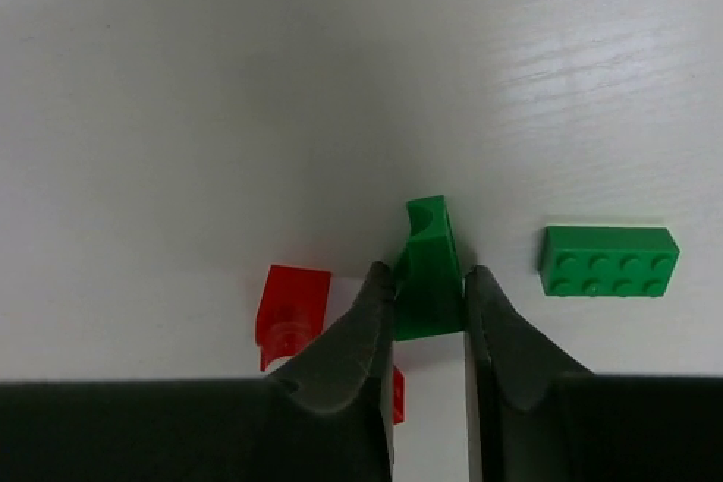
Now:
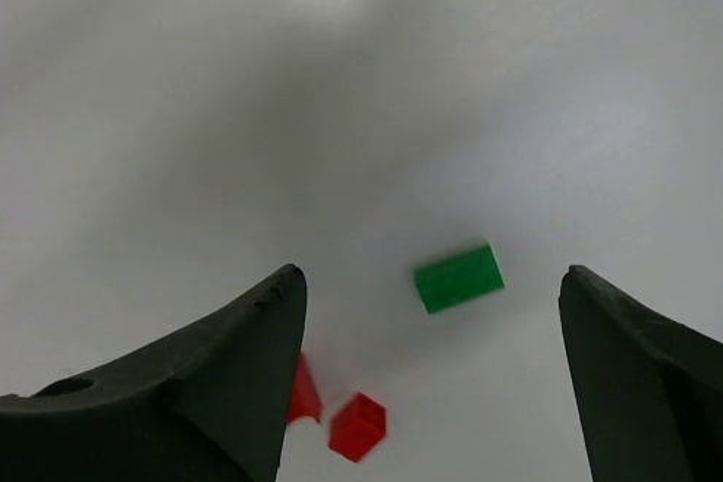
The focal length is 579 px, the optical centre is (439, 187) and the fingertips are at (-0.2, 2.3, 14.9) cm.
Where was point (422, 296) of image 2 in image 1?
[544, 269]
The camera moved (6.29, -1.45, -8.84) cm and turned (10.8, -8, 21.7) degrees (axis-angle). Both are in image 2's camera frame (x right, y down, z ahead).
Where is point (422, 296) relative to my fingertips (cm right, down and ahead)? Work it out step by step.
In image 1: (544, 269)
Lens distortion: small
Corrected for the turn = (544, 269) rotated by (-10.8, 8, -21.7) degrees = (681, 323)
Disparity in x = 681 − 422 = 259 px
Pixels from centre = 681 − 439 = 242 px
Depth = (focal length × move right − pixels from centre × move ahead) ÷ disparity = (579 × 6.29 − 242 × (-8.84)) ÷ 259 = (3641.91 − (-2139.28)) ÷ 259 = 5781.19 ÷ 259 = 22.3 cm
Right of the camera = (x − centre x) × depth ÷ focal length = (422 − 439) × 22.3 ÷ 579 = -0.7 cm
Down from the camera = (y − centre y) × depth ÷ focal length = (296 − 187) × 22.3 ÷ 579 = 4.2 cm
From the fingertips = (right, down, depth) − fingertips = (-0.7, 4.2, 22.3) − (-0.2, 2.3, 14.9) = (-0.5, 1.9, 7.4) cm
If I closed now, would that point be between the fingertips? no
